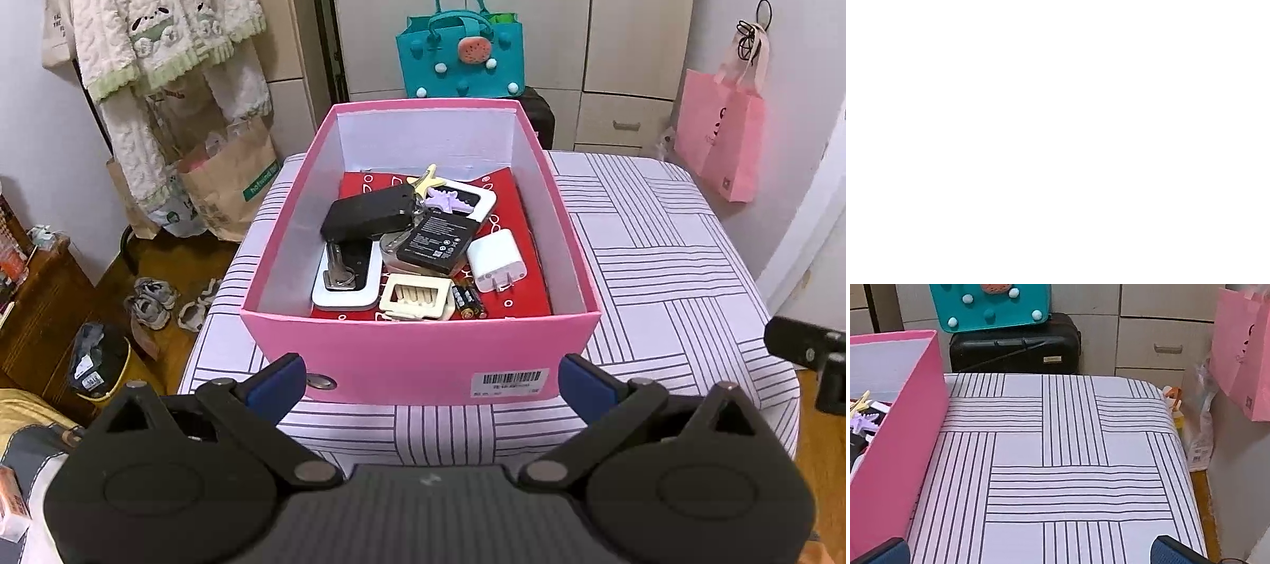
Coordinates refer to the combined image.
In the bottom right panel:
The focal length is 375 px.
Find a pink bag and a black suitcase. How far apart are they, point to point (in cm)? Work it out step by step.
Pink bag: at (1253, 354), depth ≈ 73.3 cm
Black suitcase: at (1014, 344), depth ≈ 97.4 cm
Gap across the image ≈ 56.2 cm
Depth gap = 97.4 - 73.3 = 24.1 cm
Straight-line distance = sqrt(gap across the image^2 + depth gap^2) = sqrt(56.2^2 + 24.1^2) = 61.1 cm
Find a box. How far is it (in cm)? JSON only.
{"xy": [884, 450], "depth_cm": 29.6}
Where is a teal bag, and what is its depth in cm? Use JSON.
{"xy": [992, 292], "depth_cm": 89.8}
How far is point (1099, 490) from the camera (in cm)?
38.2
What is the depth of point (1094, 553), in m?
0.325
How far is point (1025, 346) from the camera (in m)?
0.976
